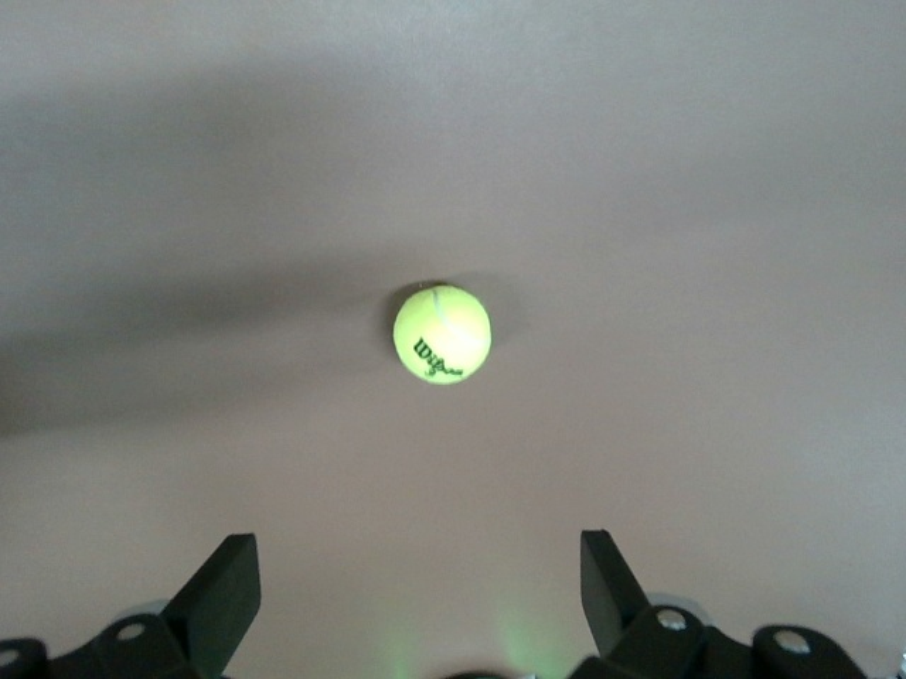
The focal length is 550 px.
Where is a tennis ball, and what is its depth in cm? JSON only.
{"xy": [442, 328], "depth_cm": 35.7}
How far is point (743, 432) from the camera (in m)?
0.52
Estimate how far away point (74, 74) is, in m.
0.31
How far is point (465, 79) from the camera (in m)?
0.34
